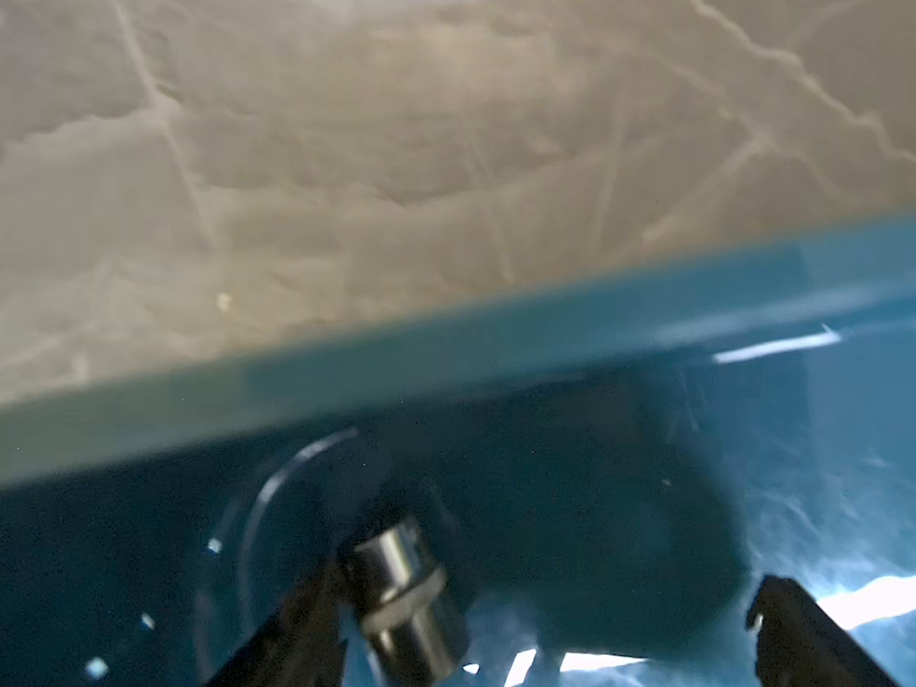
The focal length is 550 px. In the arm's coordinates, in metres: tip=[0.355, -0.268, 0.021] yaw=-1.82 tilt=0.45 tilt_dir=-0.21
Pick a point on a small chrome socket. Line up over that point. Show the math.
Small chrome socket: at (405, 604)
Where the gripper would land: (541, 585)
Error right in the image ≈ -0.024 m
Error up in the image ≈ 0.001 m
Image right, in the arm's axes = (cos(yaw), sin(yaw)) = (cos(-1.82), sin(-1.82)) = (-0.247, -0.969)
Image up, in the arm's axes = (-sin(yaw), cos(yaw)) = (0.969, -0.247)
Move = error right × image right + error up × image up = -0.024 × (-0.247, -0.969) + 0.001 × (0.969, -0.247) = (0.007, 0.023) m
New position = tip + move = (0.355, -0.268) + (0.007, 0.023) = (0.362, -0.245) m
Length of the move = √(0.007² + 0.023²) = 0.024 m
Lined up before moving (within 0.02 m)? 0.024 ≥ 0.02, so no
